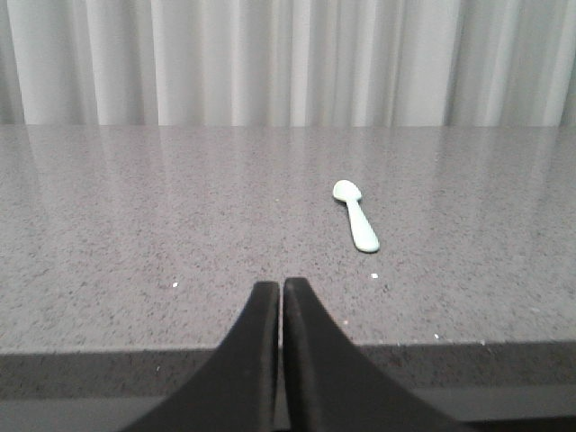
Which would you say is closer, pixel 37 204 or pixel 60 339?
pixel 60 339

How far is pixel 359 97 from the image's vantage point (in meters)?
0.889

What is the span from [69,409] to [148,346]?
7.4 cm

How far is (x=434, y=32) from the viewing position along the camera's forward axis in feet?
2.790

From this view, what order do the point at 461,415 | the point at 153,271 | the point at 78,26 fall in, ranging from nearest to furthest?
the point at 461,415, the point at 153,271, the point at 78,26

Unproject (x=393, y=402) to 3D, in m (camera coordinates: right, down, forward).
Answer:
(0.017, 0.030, 0.066)

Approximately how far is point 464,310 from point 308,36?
64.0 cm

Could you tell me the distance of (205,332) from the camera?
0.979 ft

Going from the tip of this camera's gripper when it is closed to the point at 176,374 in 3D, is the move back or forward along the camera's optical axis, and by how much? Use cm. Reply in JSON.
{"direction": "forward", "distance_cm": 16.9}

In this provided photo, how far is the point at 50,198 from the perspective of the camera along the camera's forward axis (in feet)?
1.696

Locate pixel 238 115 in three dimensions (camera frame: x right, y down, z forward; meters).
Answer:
(-0.076, -0.160, 0.883)

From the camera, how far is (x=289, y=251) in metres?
0.403

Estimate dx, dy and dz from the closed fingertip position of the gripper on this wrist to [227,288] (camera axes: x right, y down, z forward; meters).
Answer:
(-0.039, 0.041, 0.226)

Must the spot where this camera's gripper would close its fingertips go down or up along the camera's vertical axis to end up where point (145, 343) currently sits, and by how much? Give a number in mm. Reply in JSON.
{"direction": "down", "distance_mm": 64}

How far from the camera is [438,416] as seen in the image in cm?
6.3

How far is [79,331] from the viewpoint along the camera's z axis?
0.298 metres

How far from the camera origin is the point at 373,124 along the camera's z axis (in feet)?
2.997

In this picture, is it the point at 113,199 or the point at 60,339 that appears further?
the point at 113,199

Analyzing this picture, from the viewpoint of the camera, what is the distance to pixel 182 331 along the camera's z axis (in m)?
0.299

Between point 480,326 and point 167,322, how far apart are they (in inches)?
8.40

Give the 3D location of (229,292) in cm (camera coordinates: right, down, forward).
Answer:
(-3.7, 7.4, 34.1)

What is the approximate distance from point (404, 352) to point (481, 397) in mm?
72

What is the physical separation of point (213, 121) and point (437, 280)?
65.6cm

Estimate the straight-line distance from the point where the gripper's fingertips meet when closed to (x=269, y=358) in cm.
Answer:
3.9

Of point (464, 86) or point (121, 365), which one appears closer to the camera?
point (121, 365)

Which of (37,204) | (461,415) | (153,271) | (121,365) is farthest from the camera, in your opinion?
(37,204)

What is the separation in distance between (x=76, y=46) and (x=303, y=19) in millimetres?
442
